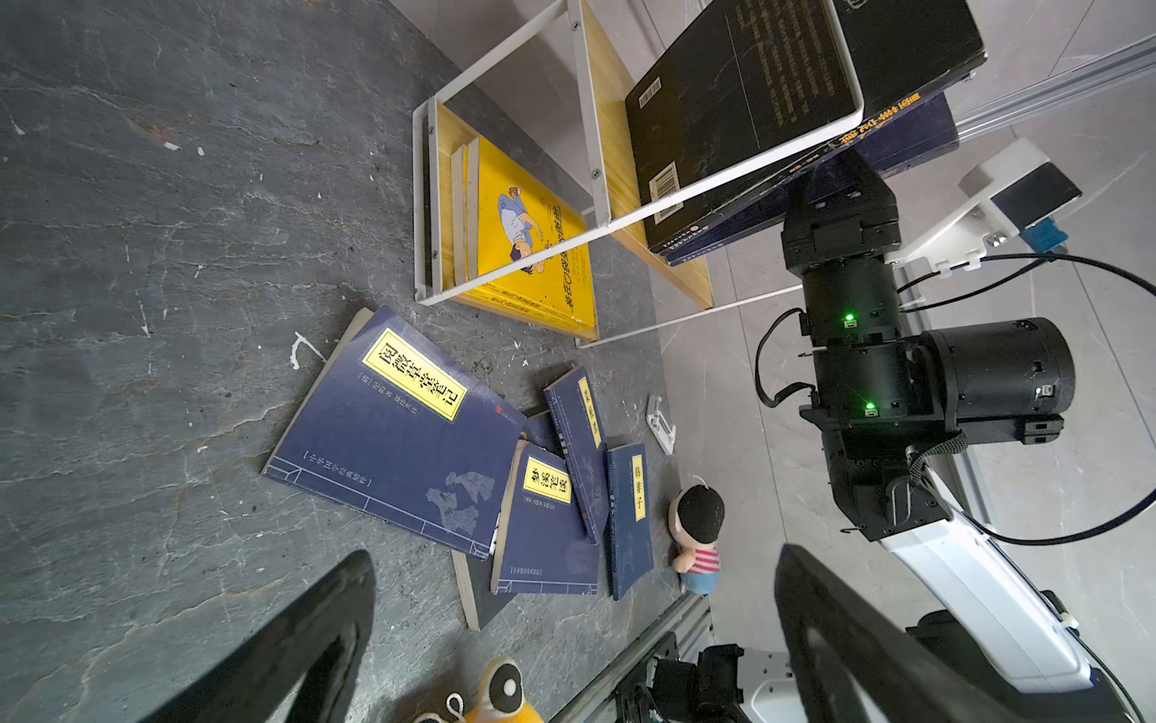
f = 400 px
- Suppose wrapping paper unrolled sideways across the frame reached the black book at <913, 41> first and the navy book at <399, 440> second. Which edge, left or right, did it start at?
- right
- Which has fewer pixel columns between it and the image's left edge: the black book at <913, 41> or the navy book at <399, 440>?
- the navy book
